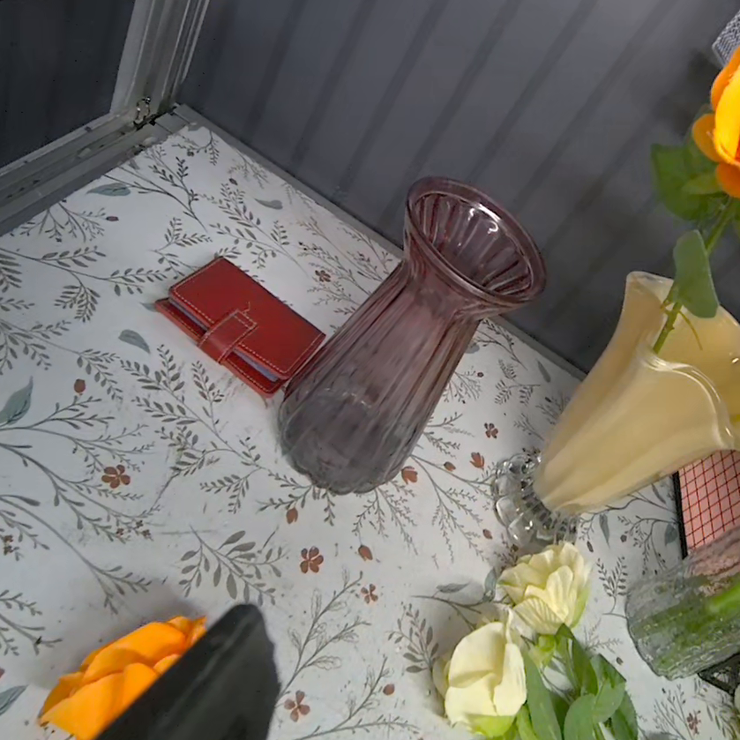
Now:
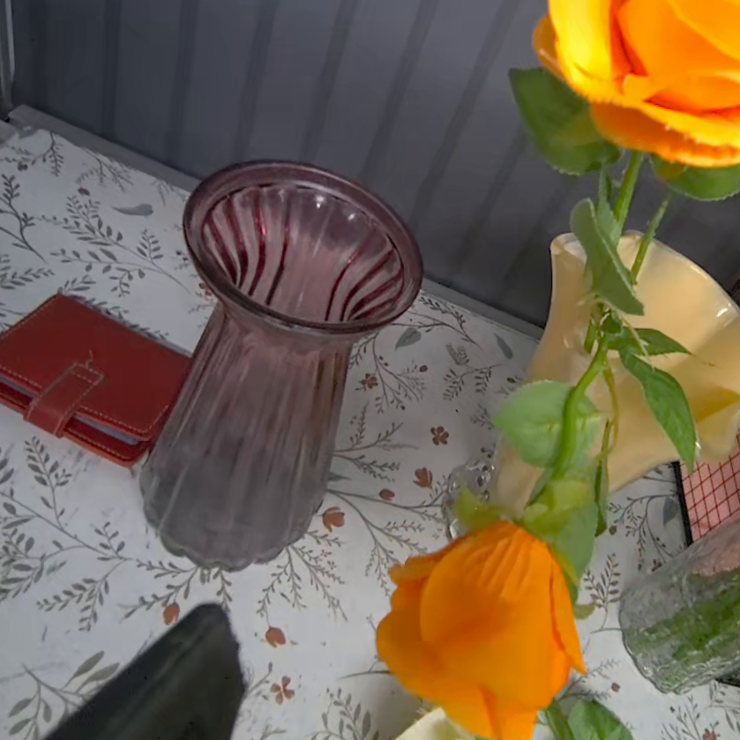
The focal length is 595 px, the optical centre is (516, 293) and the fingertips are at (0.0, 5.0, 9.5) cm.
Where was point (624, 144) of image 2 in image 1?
[733, 194]
